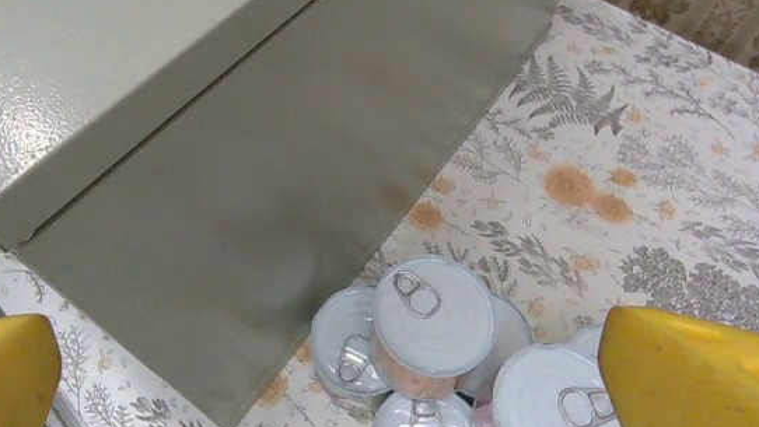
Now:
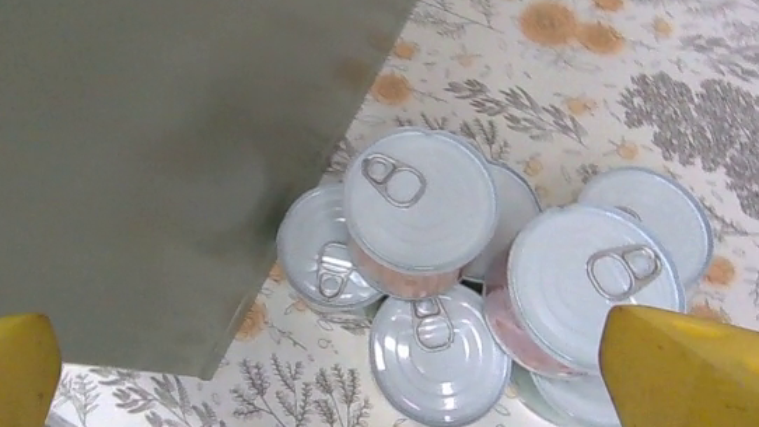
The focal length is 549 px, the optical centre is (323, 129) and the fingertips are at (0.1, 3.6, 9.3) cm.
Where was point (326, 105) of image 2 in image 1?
[369, 219]
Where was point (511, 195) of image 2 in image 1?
[510, 327]
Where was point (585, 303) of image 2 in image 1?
out of view
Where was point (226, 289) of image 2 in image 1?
[257, 358]
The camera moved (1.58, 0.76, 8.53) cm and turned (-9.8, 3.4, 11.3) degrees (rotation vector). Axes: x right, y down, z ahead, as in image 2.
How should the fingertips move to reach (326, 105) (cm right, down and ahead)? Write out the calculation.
In image 1: (369, 219)
Lens distortion: small, but the parallax is too slight for a reliable depth
Depth by eye ≈ 34.3 cm
Right of the camera = (x − centre x) × depth ÷ focal length = (326 − 323) × 34.3 ÷ 549 = 0.2 cm
Down from the camera = (y − centre y) × depth ÷ focal length = (105 − 129) × 34.3 ÷ 549 = -1.5 cm
Offset = (right, down, depth) − fingertips = (0.2, -1.5, 34.3) − (0.1, 3.6, 9.3) = (0.1, -5.1, 25.0) cm
If I closed now, would that point be between the fingertips? no
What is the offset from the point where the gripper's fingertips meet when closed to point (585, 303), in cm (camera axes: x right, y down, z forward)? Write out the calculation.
In image 1: out of view, so can't triangulate
Depth by eye ≈ 23.6 cm
Right of the camera ≈ 11.4 cm
Down from the camera ≈ 7.6 cm
Offset = (right, down, depth) − fingertips = (11.4, 7.6, 23.6) − (0.1, 3.6, 9.3) = (11.3, 4.0, 14.3) cm
If I closed now, would that point be between the fingertips? no
